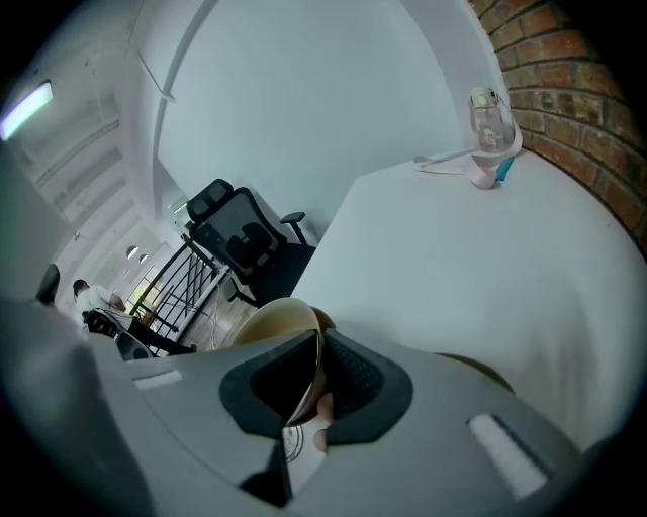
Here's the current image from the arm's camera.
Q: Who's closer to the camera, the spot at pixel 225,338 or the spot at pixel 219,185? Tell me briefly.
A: The spot at pixel 219,185 sits closer.
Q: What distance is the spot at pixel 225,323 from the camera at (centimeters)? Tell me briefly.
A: It's about 166.5 cm away.
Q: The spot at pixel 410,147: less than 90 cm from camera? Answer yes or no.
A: Yes
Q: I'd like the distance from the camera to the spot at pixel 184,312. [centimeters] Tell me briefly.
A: It's 205.6 cm away.
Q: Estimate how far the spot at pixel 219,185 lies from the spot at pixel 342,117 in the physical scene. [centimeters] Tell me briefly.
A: That's roughly 88.4 cm.
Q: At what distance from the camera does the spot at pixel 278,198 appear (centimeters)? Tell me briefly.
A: Its depth is about 101.7 cm.
